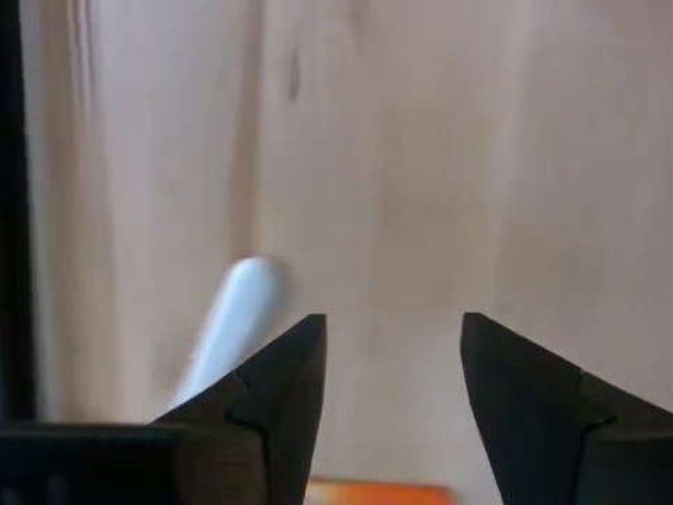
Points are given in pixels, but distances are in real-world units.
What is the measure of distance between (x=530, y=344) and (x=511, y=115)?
0.082 metres

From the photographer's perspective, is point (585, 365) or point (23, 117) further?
point (23, 117)

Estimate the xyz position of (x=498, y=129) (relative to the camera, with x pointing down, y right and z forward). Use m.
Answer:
(-0.038, 0.051, 0.139)

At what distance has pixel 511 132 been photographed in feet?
0.454

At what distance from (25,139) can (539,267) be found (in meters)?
0.191

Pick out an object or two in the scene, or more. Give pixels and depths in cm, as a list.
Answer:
- white-handled utensil (233, 312): 16.3 cm

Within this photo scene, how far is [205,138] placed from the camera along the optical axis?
0.161 m

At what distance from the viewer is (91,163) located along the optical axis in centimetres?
17.2

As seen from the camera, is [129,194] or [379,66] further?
[129,194]

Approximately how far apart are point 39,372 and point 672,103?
250 millimetres

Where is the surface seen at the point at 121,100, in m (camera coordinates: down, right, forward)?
(-0.054, -0.076, 0.165)

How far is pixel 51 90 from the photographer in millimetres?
170

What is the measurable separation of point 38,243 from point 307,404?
0.508 ft

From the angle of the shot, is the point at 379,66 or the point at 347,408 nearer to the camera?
the point at 379,66

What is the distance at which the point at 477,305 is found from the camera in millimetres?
150

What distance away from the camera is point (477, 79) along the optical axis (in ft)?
0.453

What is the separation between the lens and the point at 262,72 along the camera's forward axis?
0.500ft

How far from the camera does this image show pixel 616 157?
0.133 meters
